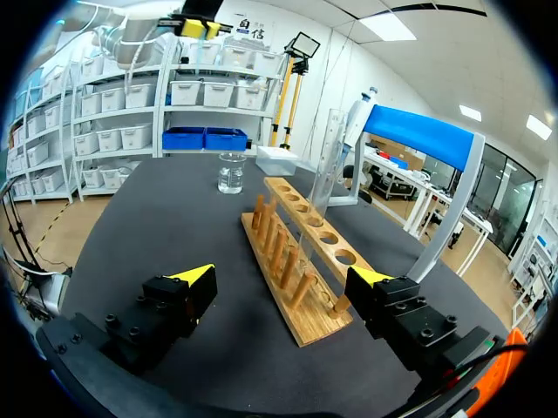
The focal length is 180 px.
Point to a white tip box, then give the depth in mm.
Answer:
[276, 160], 563 mm

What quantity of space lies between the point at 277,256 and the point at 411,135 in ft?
0.948

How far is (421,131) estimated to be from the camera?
224 millimetres

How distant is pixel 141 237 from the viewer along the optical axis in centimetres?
22.9

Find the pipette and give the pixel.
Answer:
(353, 131)

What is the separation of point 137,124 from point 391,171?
2.946 m

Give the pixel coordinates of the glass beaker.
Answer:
[230, 173]

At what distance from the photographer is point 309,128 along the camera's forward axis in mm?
2532

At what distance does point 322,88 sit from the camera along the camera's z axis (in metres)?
2.281

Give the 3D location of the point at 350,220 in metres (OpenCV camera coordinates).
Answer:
(0.156, 0.040, 0.405)

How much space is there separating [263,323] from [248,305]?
1.14 inches

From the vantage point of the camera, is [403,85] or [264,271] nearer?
[264,271]

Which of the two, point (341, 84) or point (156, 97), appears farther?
point (341, 84)

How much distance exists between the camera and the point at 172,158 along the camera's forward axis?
0.577m

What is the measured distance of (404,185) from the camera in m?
2.971

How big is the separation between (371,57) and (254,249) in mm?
3758

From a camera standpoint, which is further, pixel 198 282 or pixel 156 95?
pixel 156 95

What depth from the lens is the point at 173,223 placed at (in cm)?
28.2

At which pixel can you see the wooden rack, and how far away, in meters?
(296, 253), 0.176 meters

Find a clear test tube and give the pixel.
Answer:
[322, 186]

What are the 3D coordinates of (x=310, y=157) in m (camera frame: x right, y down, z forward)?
(0.440, -0.724, 2.803)

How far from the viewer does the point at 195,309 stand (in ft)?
0.234
